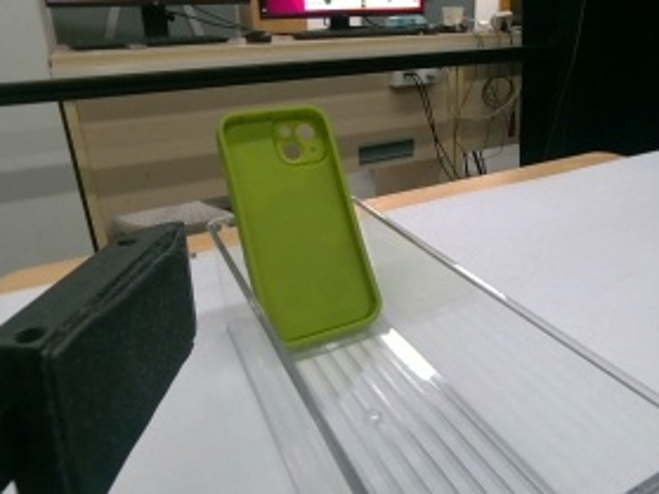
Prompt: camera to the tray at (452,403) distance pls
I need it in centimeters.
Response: 26.5

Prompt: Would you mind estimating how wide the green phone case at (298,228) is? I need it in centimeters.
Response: 7.5

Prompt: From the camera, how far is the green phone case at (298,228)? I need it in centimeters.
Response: 32.8

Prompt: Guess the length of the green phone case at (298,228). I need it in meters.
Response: 0.152

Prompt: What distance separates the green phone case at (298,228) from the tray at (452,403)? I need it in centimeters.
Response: 14.0

